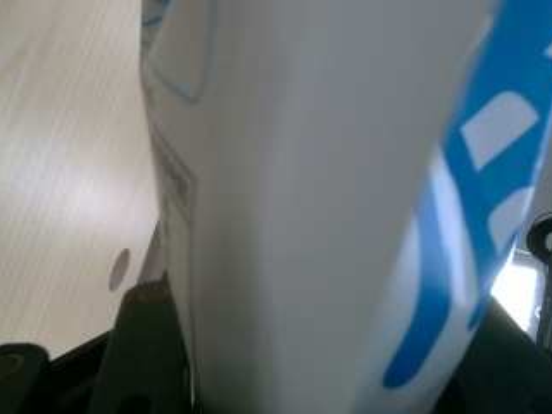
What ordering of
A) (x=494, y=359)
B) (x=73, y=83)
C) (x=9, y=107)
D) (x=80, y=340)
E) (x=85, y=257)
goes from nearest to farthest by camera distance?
(x=494, y=359) → (x=9, y=107) → (x=73, y=83) → (x=85, y=257) → (x=80, y=340)

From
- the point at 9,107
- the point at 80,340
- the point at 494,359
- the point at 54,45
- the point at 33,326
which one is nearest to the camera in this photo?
the point at 494,359

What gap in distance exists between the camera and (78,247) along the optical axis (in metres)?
0.284

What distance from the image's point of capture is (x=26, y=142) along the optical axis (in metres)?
0.191

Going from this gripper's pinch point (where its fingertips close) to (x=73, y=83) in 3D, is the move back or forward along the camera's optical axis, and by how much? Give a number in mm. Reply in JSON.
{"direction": "forward", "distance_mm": 107}

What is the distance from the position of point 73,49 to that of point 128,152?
0.433 ft

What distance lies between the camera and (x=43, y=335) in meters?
0.264

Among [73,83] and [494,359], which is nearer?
[494,359]

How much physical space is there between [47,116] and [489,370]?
22.8 centimetres

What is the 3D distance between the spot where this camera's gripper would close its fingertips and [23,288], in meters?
0.198

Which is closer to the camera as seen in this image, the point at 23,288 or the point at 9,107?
the point at 9,107

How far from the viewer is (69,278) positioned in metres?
0.282

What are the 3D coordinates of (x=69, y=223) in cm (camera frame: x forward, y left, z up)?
(26.0, 14.8, -1.2)

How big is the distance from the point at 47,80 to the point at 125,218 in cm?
19.4

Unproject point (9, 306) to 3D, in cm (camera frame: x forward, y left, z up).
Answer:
(21.2, 15.9, -5.9)

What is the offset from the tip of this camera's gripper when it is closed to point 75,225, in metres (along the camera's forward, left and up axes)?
(0.156, 0.151, -0.007)

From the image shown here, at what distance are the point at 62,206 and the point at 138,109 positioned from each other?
12.6 centimetres

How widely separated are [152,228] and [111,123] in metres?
0.223

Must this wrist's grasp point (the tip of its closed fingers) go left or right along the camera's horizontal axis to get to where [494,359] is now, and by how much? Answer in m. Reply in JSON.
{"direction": "right", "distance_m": 0.034}

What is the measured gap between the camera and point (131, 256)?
0.427 meters

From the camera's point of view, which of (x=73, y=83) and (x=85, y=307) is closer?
(x=73, y=83)

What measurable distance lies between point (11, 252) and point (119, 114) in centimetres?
14.0

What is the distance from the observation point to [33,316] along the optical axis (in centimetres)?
24.3

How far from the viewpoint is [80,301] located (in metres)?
0.313

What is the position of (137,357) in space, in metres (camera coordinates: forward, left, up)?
(0.060, 0.023, -0.025)

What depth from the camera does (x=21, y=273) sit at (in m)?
0.217

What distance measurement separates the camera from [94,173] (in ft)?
0.913
